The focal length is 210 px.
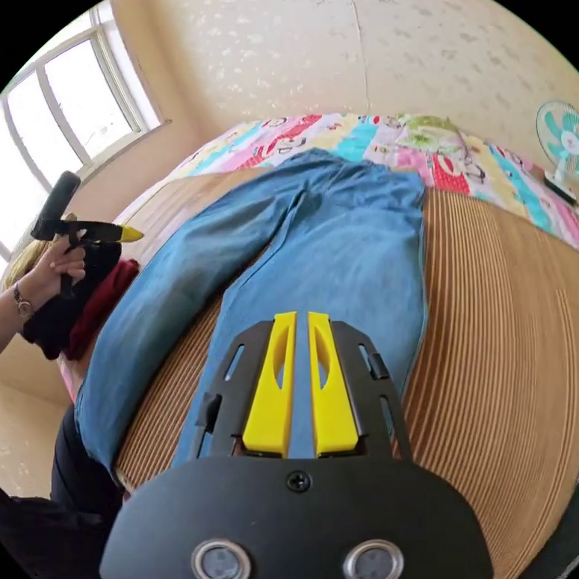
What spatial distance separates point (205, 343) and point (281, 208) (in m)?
0.29

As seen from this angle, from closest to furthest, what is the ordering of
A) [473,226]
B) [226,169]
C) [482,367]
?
[482,367] → [473,226] → [226,169]

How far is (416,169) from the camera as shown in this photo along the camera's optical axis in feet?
1.57

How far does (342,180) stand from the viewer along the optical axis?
0.45m

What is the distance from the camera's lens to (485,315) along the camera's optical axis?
0.22 metres

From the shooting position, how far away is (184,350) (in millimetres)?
282

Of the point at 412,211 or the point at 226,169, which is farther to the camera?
the point at 226,169

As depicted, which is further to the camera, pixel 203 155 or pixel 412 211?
pixel 203 155

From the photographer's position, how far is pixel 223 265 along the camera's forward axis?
1.092ft

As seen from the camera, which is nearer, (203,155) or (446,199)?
(446,199)

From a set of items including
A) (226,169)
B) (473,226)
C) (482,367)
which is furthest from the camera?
(226,169)

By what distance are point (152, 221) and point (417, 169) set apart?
0.81 metres

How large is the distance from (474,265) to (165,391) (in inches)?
20.89

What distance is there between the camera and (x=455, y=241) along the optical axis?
31.1cm

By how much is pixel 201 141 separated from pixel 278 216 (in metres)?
1.59

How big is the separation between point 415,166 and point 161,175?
1.54 m

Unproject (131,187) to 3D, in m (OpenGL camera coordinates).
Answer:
(-1.048, 0.718, -1.096)

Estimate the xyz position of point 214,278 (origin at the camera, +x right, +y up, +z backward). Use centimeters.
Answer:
(-12.0, 2.0, -32.4)

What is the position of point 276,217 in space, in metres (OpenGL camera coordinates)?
(-0.024, 0.136, -0.390)

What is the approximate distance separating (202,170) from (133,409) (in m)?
0.85

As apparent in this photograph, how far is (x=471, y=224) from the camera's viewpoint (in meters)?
0.33

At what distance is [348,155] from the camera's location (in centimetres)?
57.3

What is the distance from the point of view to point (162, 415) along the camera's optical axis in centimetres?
22.9
